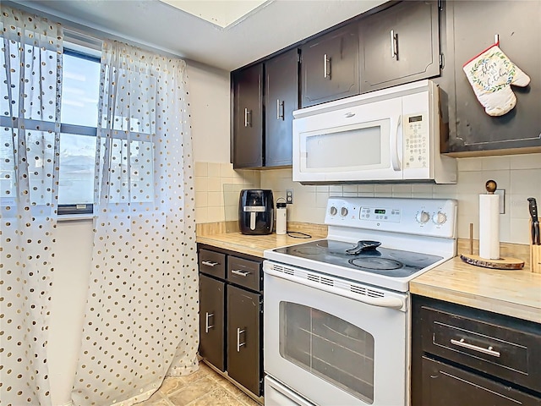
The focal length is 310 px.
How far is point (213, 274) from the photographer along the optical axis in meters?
2.02

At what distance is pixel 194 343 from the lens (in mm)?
2129

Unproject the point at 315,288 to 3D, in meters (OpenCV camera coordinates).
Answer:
(0.20, 0.38, 1.39)

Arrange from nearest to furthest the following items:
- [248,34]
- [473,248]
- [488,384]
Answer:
1. [488,384]
2. [473,248]
3. [248,34]

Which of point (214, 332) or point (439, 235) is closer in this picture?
point (439, 235)

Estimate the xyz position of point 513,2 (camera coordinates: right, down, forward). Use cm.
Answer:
(94, -77, 118)

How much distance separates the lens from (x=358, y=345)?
1.29m

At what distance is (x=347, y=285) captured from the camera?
1285mm

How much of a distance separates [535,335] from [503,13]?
1.18 meters

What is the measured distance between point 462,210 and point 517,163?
1.01ft

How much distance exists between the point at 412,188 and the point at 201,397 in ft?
5.71

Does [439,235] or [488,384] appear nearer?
[488,384]

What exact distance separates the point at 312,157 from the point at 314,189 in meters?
0.48

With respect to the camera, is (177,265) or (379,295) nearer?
(379,295)

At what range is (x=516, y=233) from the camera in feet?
4.66

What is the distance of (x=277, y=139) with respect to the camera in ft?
6.89

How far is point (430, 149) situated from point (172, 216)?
5.03 feet

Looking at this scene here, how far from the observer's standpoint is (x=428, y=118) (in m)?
1.32

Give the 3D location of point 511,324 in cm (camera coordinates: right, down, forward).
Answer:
(73, 37, 93)

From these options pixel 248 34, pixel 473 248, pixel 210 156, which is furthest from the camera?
pixel 210 156

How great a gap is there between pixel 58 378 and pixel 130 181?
1132 millimetres

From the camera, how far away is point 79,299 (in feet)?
5.60

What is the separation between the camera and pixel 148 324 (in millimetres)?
1906
